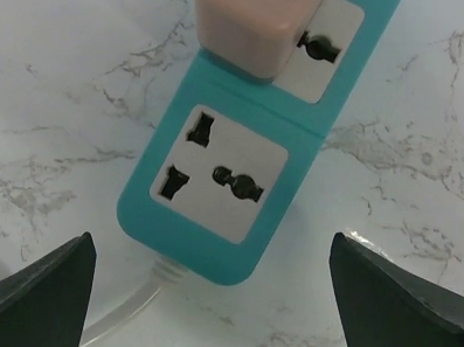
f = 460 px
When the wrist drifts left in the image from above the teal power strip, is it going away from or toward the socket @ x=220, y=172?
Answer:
toward
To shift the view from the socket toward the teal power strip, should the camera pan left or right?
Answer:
right
